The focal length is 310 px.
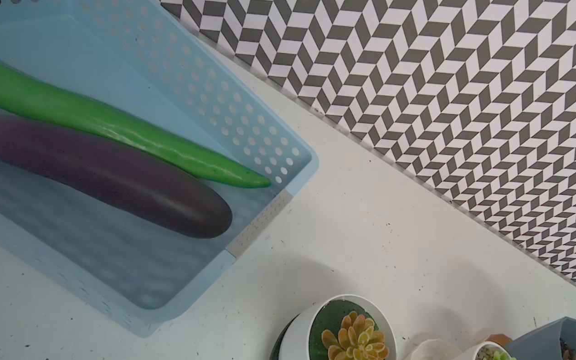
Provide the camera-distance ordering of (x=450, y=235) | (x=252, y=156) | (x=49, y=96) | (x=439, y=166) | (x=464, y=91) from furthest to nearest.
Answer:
(x=439, y=166) → (x=450, y=235) → (x=464, y=91) → (x=252, y=156) → (x=49, y=96)

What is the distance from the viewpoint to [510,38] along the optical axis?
1.250 feet

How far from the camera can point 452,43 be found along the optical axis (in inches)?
16.01

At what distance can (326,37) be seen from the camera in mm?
453

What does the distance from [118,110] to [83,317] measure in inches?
6.87

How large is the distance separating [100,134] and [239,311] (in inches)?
7.60

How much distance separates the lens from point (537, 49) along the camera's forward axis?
0.38 metres

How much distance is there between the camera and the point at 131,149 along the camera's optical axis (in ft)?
1.02

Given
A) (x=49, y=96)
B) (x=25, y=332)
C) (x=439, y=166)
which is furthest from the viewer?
(x=439, y=166)

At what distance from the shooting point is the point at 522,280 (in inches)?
20.85

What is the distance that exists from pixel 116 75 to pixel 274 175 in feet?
0.64

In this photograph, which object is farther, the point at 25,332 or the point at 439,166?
the point at 439,166

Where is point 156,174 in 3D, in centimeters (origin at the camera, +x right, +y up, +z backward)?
(-10.8, 0.2, -30.4)

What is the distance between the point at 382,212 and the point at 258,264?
8.45 inches

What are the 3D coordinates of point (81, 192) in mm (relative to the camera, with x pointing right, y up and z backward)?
(-173, -15, -323)

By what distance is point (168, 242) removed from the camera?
323 mm

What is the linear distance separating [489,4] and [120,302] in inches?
18.91

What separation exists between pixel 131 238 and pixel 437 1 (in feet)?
1.40

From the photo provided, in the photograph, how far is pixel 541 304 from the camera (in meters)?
0.51

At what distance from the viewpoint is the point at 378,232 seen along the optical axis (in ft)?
1.44

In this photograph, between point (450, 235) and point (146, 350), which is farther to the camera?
point (450, 235)

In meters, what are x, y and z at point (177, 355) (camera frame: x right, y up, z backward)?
(-0.090, -0.139, -0.272)

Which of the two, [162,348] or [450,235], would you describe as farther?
[450,235]
